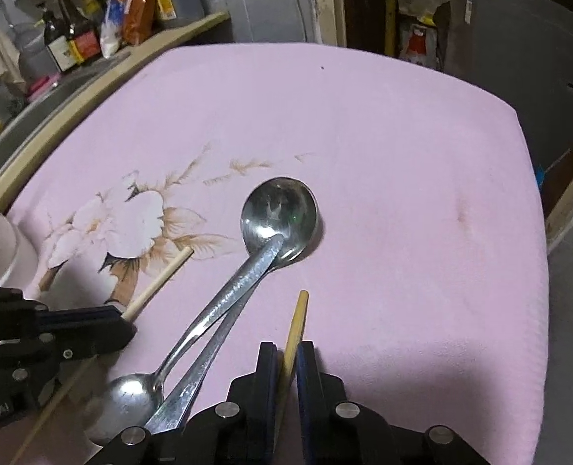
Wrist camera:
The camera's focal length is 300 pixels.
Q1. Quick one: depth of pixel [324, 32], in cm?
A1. 57.5cm

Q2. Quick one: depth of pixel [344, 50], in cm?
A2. 29.1cm

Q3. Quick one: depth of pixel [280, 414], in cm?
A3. 10.6cm

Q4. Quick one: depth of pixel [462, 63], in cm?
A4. 82.9cm

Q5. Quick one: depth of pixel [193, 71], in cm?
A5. 31.3cm

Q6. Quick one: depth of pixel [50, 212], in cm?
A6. 21.7cm

